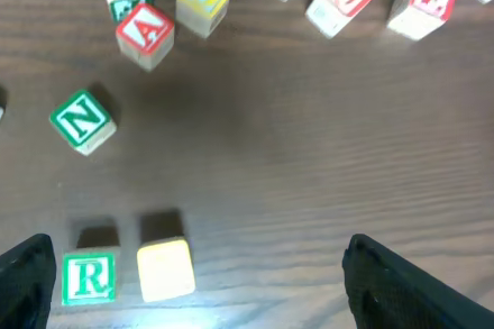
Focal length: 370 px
Q1. What lateral offset do the fingertips have to make up to be aligned with the red-lettered cube @ [145, 29]?
A1. 0.034 m to the left

Q2. how much do we translate the arm in the plane at right angles to the fingers to target the yellow cube @ [167, 283]
A2. 0.016 m to the left, 0.103 m down

Q3. Tell the distance of the fingers tips to the green-lettered cube @ [80, 119].
A3. 0.157 m

Q4. How far forward is the red-lettered cube @ [145, 29], measured from the fingertips along where the gripper points?
A4. 0.178 m

Q5. How far ahead of the fingertips, in the direction they point, is the yellow cube @ [167, 283]?
A5. 0.080 m

